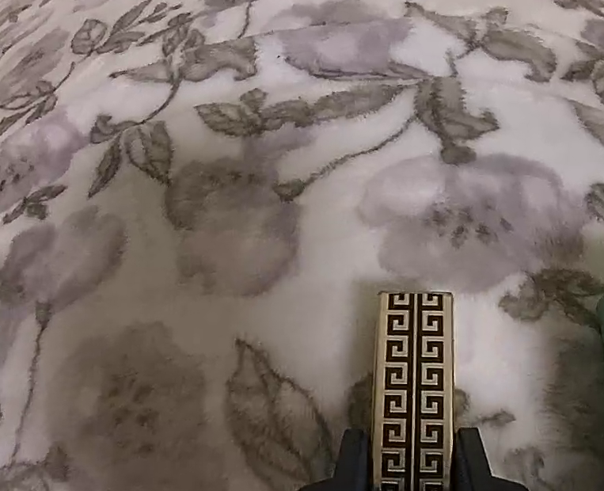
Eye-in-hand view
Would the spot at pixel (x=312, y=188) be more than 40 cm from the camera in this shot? nope
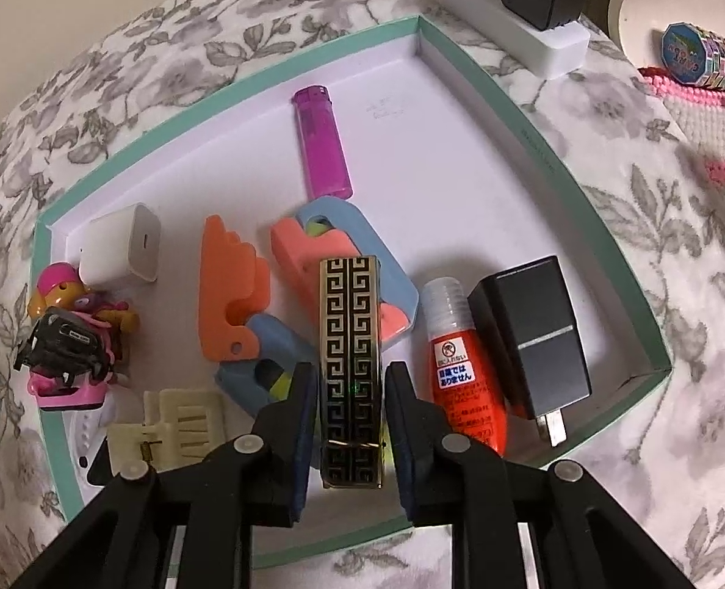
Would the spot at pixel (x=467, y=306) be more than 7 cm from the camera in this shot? yep
